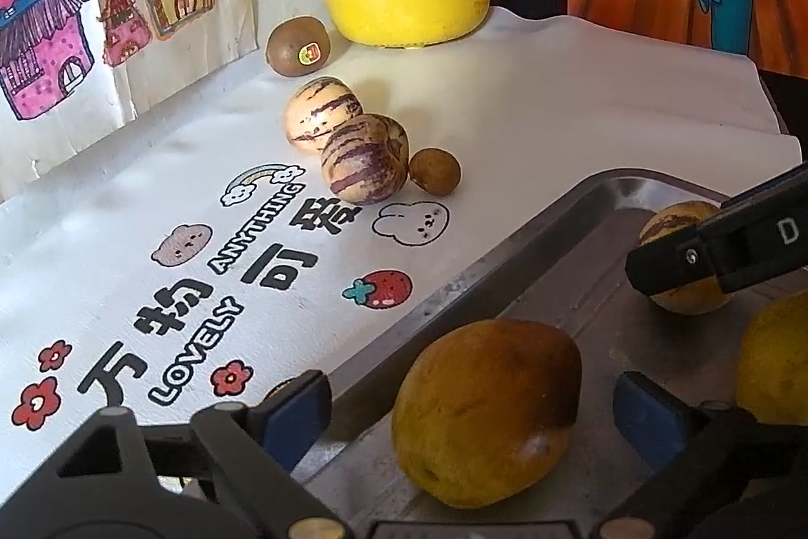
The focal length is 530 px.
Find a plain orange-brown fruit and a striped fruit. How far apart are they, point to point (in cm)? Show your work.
Plain orange-brown fruit: pixel (485, 414), depth ≈ 11.5 cm
Striped fruit: pixel (322, 104), depth ≈ 31.4 cm
Offset in the image plane ≈ 16.1 cm
Depth offset = 31.4 − 11.5 = 19.9 cm
Distance = √(offset in the image plane² + depth offset²) = √(16.1² + 19.9²) = 25.6 cm
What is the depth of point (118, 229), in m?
0.28
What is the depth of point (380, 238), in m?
0.27
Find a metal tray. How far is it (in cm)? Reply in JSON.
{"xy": [559, 272], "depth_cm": 24.7}
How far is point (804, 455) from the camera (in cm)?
7.1
